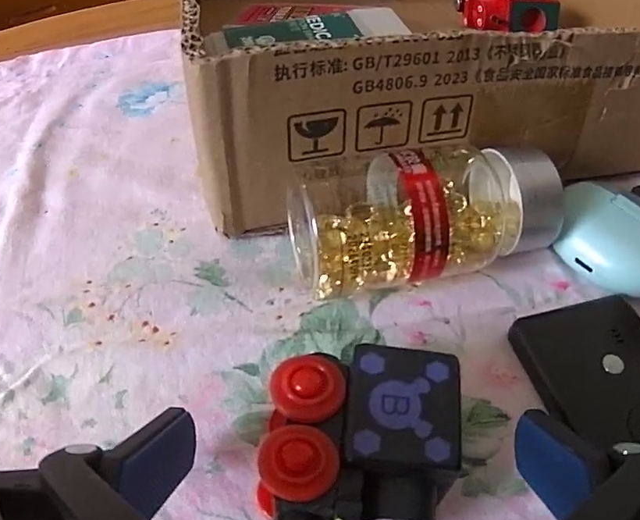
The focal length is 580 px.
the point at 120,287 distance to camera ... 20.2 cm
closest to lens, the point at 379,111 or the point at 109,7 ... The point at 379,111
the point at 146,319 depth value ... 19.1 cm
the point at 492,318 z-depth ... 19.7 cm
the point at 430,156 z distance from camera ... 19.3 cm
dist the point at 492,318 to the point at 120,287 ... 13.3 cm
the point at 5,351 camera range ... 18.1 cm
